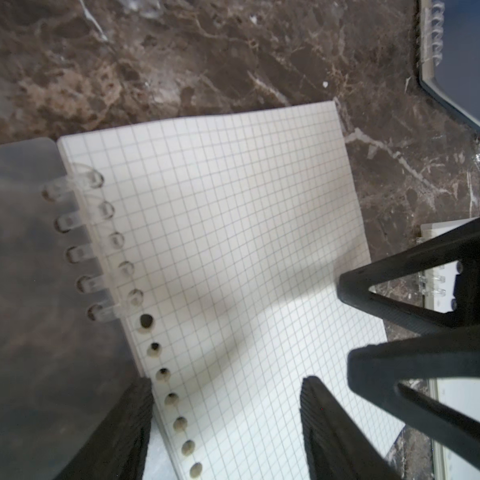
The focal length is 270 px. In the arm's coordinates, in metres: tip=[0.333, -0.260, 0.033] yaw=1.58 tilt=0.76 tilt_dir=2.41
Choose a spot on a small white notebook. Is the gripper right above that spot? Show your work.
Small white notebook: pixel (237, 221)
Spot straight below the gripper: (202, 373)
Offset right in the picture ≈ 0.016 m
Offset up in the picture ≈ 0.059 m
Picture right, in the arm's axes = (cos(yaw), sin(yaw)) = (cos(1.58), sin(1.58)) = (-0.009, 1.000)
Picture up, in the arm's axes = (-sin(yaw), cos(yaw)) = (-1.000, -0.009)
Move = offset right · picture right + offset up · picture up = 0.016 · (-0.009, 1.000) + 0.059 · (-1.000, -0.009) = (-0.059, 0.015) m
Target = tip + move = (0.333, -0.260) + (-0.059, 0.015) = (0.274, -0.245) m
Distance to move = √((-0.059)² + 0.015²) = 0.061 m
Lined up (within 0.02 m)? 0.061 ≥ 0.02, so no
